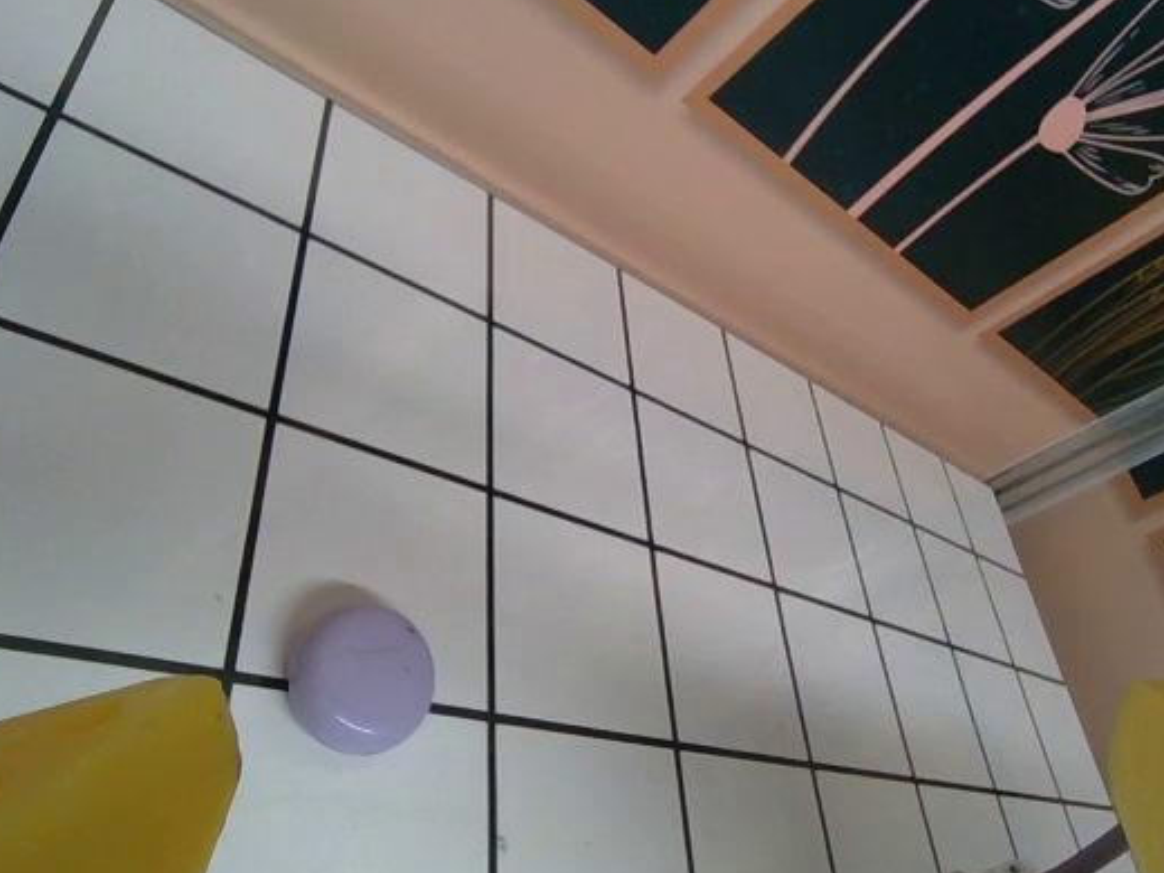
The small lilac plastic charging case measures 1.8 inches across.
